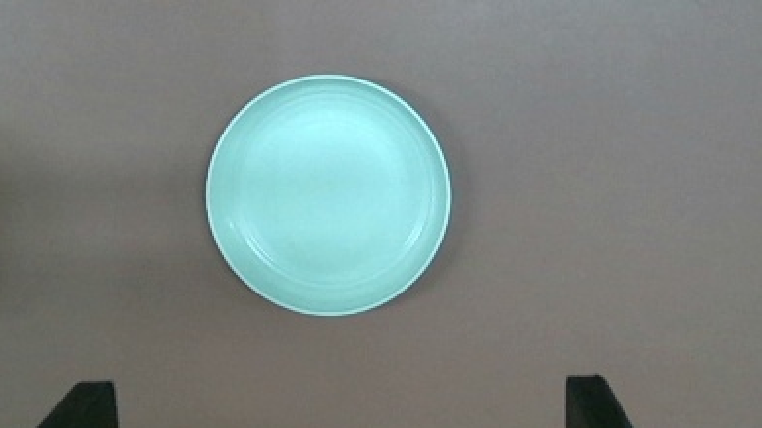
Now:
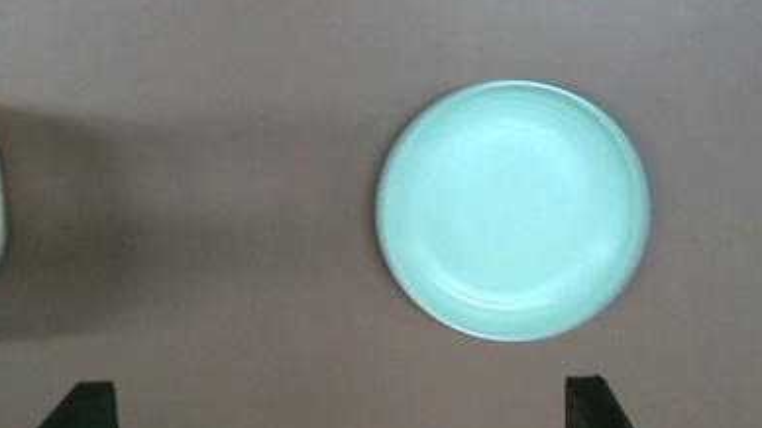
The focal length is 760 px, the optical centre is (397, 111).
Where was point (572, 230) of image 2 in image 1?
[389, 212]
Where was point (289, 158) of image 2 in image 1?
[129, 152]
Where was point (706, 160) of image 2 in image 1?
[512, 144]
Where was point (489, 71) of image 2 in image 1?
[308, 67]
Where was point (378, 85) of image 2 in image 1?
[207, 83]
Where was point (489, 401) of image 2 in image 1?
[324, 376]
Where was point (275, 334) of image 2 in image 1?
[122, 318]
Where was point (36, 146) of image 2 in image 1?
out of view
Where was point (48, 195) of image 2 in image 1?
out of view
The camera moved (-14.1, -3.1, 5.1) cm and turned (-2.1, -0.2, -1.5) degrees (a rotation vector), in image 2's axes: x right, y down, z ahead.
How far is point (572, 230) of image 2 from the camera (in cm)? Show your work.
In image 1: (389, 212)
Lens distortion: small
Corrected for the turn = (389, 212) rotated by (2.1, 0.2, 1.5) degrees = (389, 184)
Disparity in x = 389 - 572 = -183 px
Pixels from centre = 389 - 397 = -8 px
Depth = (focal length · move right - pixels from centre · move ahead) / disparity = (760 · (-14.1) - (-8) · 5.1) / (-183) = (-10716 - (-40.8)) / (-183) = -10675.2 / (-183) = 58.3 cm
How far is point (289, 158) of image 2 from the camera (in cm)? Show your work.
In image 1: (129, 152)
Lens distortion: small
Corrected for the turn = (129, 152) rotated by (2.1, 0.2, 1.5) degrees = (132, 117)
Disparity in x = 132 - 289 = -157 px
Pixels from centre = 132 - 397 = -265 px
Depth = (focal length · move right - pixels from centre · move ahead) / disparity = (760 · (-14.1) - (-265) · 5.1) / (-157) = (-10716 - (-1351.5)) / (-157) = -9364.5 / (-157) = 59.6 cm
